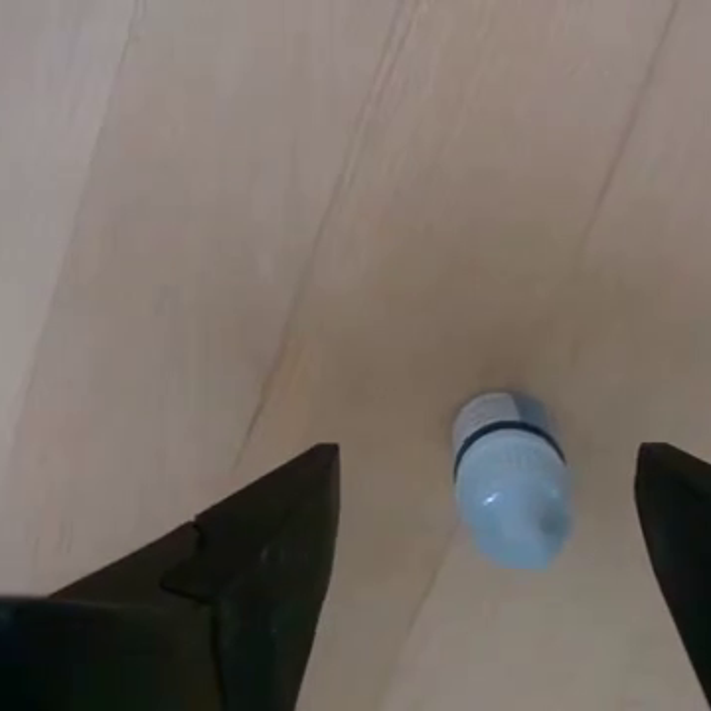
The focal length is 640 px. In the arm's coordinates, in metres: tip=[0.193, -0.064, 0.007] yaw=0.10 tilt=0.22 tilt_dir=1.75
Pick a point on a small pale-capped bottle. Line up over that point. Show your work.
Small pale-capped bottle: pixel (510, 476)
Spot straight below the gripper: (470, 473)
Error right in the image ≈ 0.005 m
Error up in the image ≈ 0.002 m
Image right, in the arm's axes = (cos(yaw), sin(yaw)) = (cos(0.10), sin(0.10)) = (0.995, 0.100)
Image up, in the arm's axes = (-sin(yaw), cos(yaw)) = (-0.100, 0.995)
Move = error right × image right + error up × image up = 0.005 × (0.995, 0.100) + 0.002 × (-0.100, 0.995) = (0.005, 0.002) m
Goal = tip + move = (0.193, -0.064) + (0.005, 0.002) = (0.198, -0.062) m
Distance to move = √(0.005² + 0.002²) = 0.005 m
Lined up before the move (within 0.02 m)? 0.005 < 0.02, so yes
